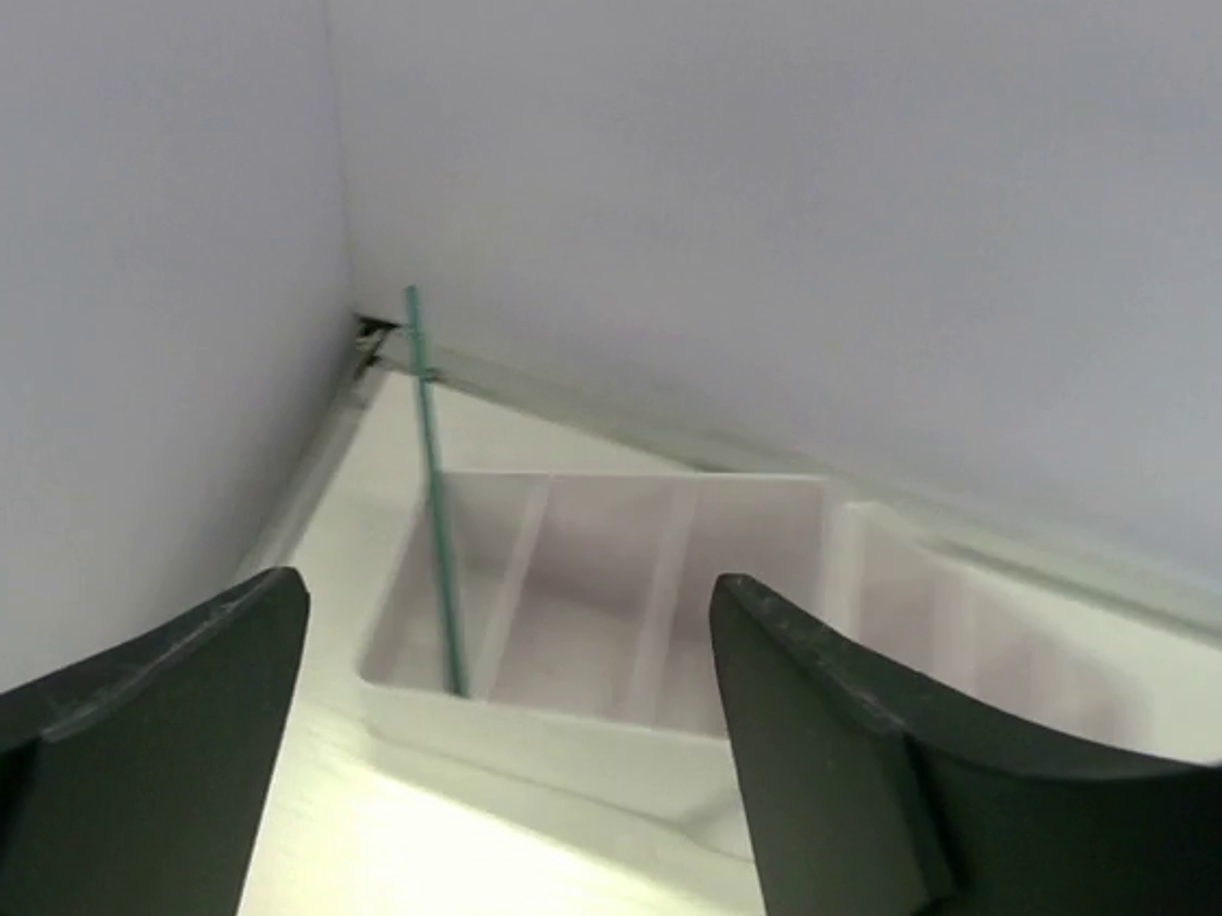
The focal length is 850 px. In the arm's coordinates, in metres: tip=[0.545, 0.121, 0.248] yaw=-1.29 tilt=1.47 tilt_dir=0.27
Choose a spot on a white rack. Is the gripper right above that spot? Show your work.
White rack: pixel (611, 608)
Going straight down, the gripper lands at: (459, 847)
Offset right in the image ≈ 0.062 m
Offset up in the image ≈ 0.098 m
Image right, in the arm's axes = (cos(yaw), sin(yaw)) = (cos(-1.29), sin(-1.29)) = (0.277, -0.961)
Image up, in the arm's axes = (-sin(yaw), cos(yaw)) = (0.961, 0.277)
Move = offset right · image right + offset up · image up = 0.062 · (0.277, -0.961) + 0.098 · (0.961, 0.277) = (0.111, -0.032) m
Target = tip + move = (0.545, 0.121) + (0.111, -0.032) = (0.656, 0.089) m
Length of the move = √(0.111² + (-0.032)²) = 0.116 m
Lined up (within 0.02 m)? 0.116 ≥ 0.02, so no
